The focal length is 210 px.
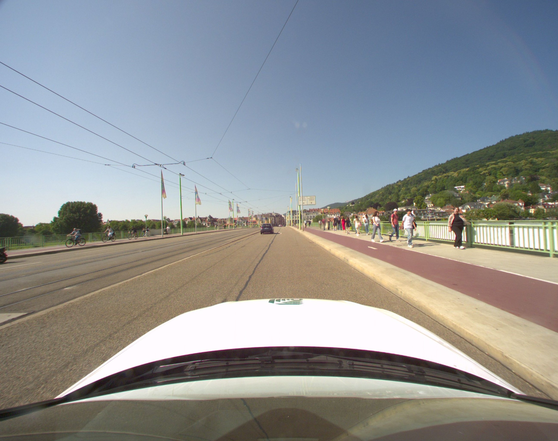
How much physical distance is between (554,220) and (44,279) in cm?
1469

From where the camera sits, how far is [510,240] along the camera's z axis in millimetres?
7048

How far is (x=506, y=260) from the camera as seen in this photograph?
5649 mm

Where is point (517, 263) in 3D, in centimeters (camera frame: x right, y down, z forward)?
(597, 111, 532)

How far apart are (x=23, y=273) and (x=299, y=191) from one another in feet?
107

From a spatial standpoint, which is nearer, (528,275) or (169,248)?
(528,275)

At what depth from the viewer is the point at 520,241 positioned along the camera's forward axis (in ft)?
21.9

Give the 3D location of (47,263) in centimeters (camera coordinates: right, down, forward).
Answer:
(-1110, 204, 985)

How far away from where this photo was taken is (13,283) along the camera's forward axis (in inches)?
228

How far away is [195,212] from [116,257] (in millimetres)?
34070

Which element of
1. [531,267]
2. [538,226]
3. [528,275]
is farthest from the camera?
[538,226]

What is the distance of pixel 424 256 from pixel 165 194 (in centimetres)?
3339

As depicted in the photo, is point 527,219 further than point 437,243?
No

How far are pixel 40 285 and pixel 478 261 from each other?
38.7 ft

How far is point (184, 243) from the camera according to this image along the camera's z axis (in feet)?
55.5

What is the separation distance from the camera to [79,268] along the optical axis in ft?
25.1

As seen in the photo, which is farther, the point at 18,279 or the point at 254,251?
the point at 254,251

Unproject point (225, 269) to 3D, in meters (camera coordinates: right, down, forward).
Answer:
(-1.85, 1.60, 6.76)

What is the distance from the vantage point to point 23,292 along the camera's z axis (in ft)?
16.2

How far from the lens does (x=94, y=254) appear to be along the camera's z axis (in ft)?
41.7

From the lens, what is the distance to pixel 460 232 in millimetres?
8196

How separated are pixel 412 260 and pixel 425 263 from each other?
53cm

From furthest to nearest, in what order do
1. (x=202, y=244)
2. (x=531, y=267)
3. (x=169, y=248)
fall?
(x=202, y=244) > (x=169, y=248) > (x=531, y=267)
